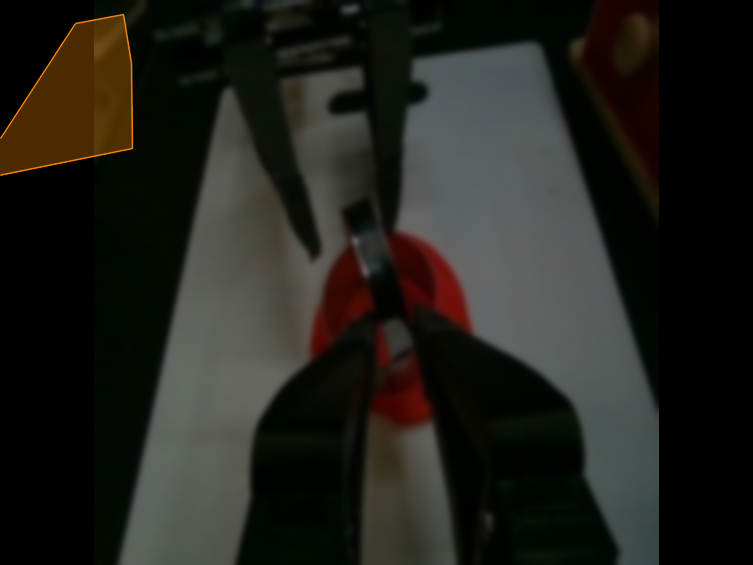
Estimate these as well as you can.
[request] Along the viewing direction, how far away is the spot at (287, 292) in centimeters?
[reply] 21.9
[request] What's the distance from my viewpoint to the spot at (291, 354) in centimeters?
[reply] 20.2
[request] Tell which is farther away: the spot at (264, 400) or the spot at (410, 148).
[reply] spot at (410, 148)
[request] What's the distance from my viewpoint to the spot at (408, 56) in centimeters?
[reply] 16.3
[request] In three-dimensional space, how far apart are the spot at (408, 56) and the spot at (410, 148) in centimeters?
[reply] 9.4
